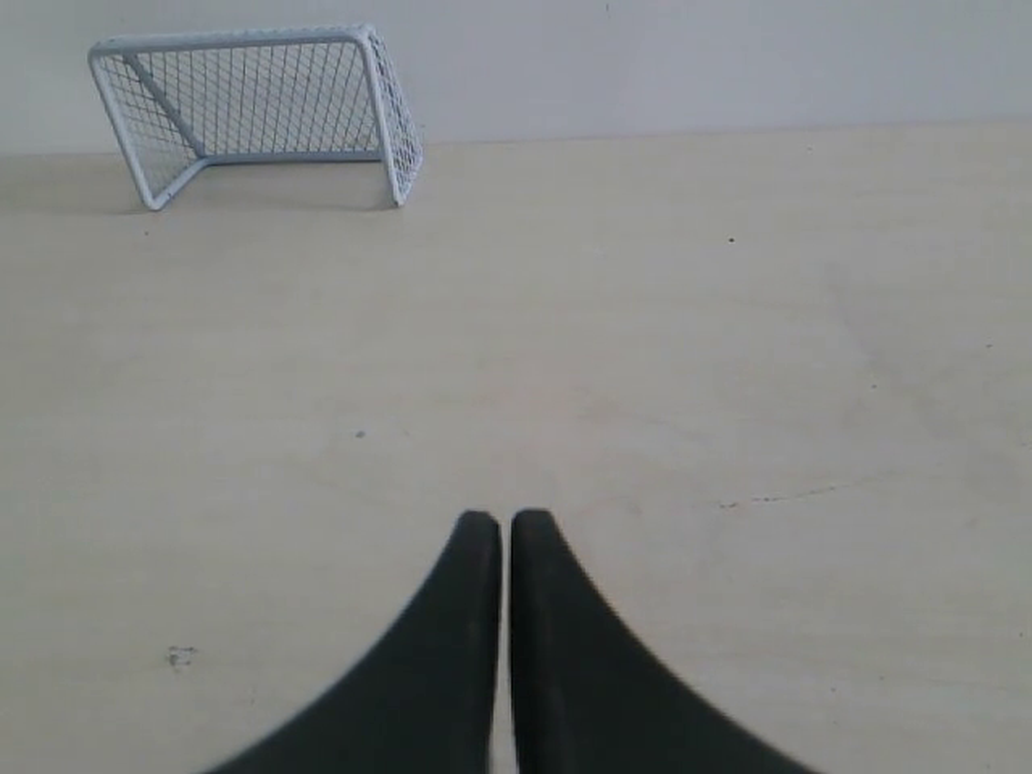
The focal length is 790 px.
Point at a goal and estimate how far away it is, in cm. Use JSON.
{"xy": [260, 105], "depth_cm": 65.7}
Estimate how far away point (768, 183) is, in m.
0.57
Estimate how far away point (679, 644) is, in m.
0.29
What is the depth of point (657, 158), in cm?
62.6
